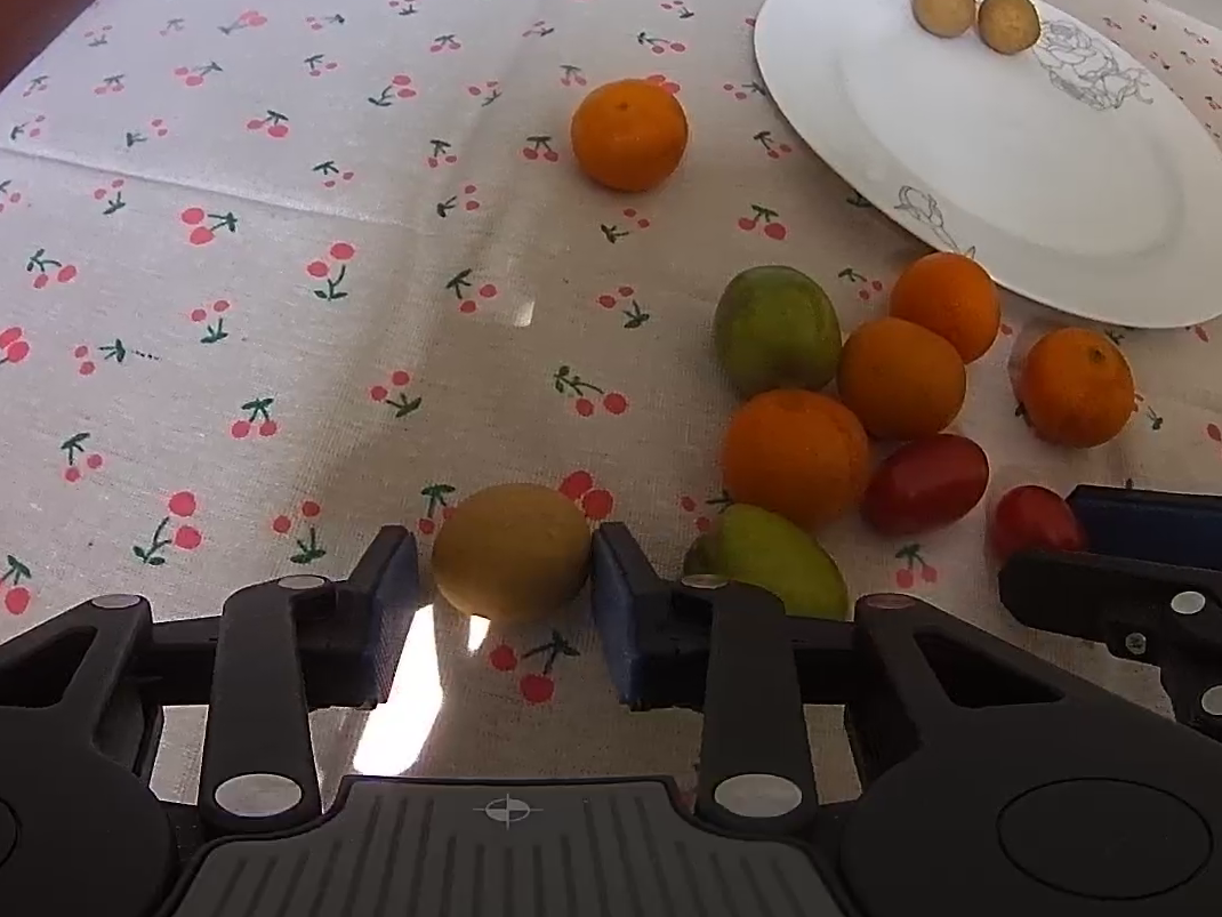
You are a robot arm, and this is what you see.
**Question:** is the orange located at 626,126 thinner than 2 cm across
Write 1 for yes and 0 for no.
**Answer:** 0

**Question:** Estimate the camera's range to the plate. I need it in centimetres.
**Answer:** 25.3 cm

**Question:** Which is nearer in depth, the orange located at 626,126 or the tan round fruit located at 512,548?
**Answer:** The tan round fruit

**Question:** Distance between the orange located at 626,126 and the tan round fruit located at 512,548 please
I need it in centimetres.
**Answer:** 12.7 cm

